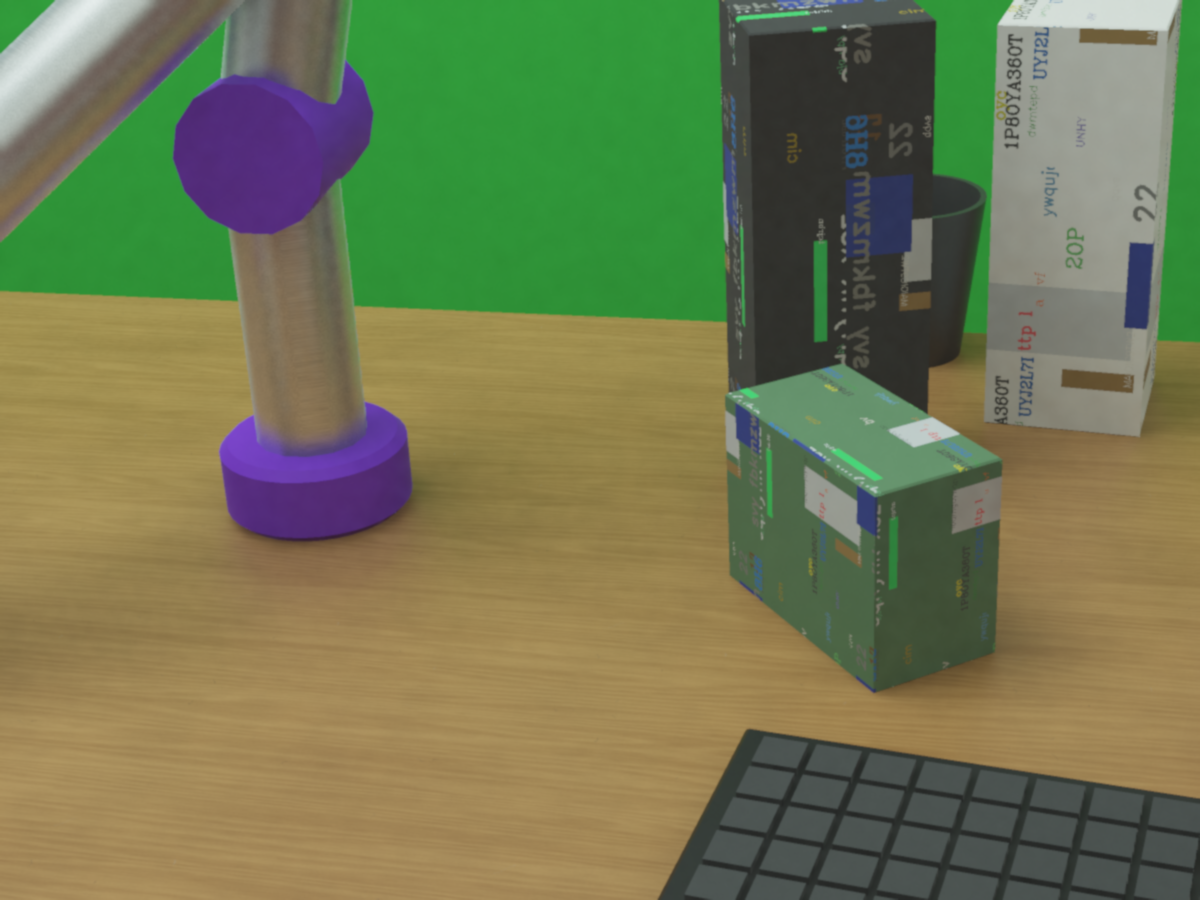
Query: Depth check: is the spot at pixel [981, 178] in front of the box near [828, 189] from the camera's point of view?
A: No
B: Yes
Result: A
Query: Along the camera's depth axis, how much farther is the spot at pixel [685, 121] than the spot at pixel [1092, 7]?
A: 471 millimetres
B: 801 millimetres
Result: A
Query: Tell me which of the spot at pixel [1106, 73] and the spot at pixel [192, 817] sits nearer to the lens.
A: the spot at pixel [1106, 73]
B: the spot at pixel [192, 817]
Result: B
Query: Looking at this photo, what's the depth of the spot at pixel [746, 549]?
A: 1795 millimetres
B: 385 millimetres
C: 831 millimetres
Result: C
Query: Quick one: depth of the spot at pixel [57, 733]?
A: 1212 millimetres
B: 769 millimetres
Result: B
